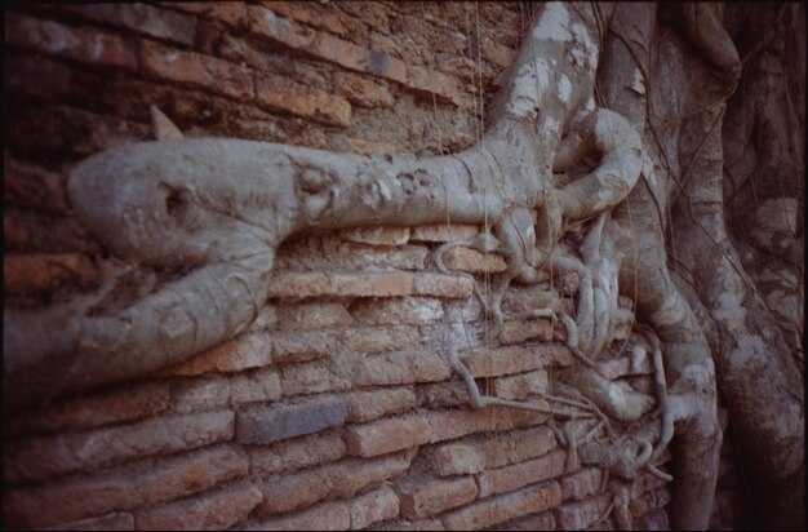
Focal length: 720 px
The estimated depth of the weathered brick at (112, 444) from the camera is 32.3 in.
